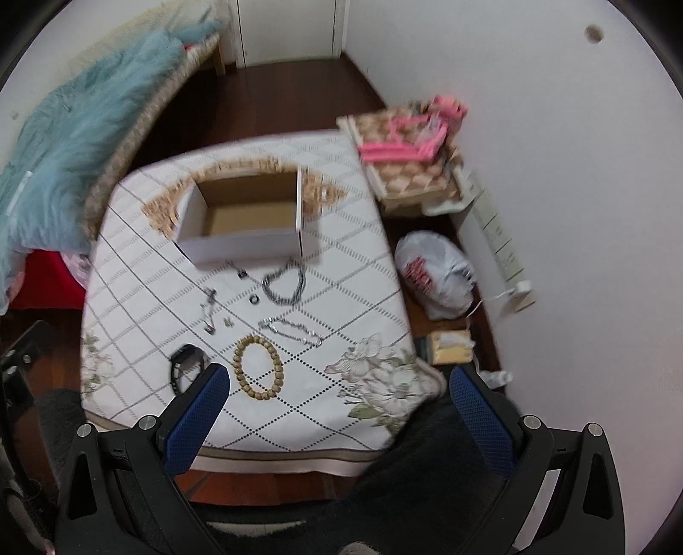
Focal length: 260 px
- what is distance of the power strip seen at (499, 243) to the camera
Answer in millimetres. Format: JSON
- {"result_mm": 651}
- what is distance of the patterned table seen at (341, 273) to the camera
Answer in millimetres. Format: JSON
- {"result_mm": 381}
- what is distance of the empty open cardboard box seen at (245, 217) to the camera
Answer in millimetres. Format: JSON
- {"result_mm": 408}
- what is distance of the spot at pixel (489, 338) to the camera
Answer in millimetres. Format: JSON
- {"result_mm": 743}
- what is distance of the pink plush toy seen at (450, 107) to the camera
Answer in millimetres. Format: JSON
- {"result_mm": 621}
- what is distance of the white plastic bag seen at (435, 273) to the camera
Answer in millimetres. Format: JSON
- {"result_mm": 688}
